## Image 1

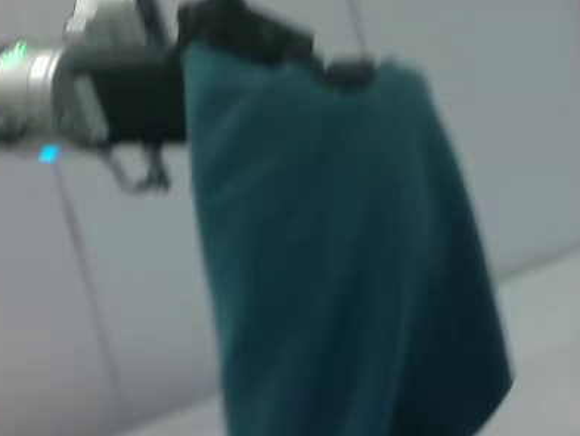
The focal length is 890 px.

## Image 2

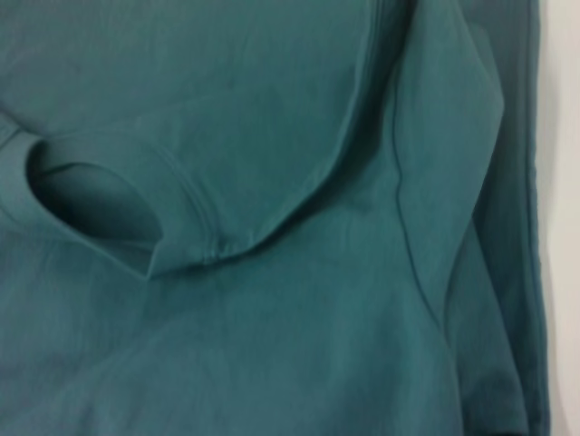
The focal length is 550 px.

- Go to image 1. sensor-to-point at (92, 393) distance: 89.0cm
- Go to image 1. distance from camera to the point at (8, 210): 86.2cm
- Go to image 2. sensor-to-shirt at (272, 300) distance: 24.5cm
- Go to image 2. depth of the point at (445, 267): 20.7cm
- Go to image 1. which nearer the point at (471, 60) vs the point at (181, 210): the point at (181, 210)
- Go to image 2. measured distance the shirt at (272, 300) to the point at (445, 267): 7.9cm
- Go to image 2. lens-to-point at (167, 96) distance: 33.0cm
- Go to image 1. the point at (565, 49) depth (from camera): 123.1cm
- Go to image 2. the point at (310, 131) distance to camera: 28.4cm
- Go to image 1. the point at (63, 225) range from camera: 88.8cm
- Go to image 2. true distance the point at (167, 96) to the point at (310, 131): 10.1cm
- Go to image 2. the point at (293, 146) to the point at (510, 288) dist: 12.6cm
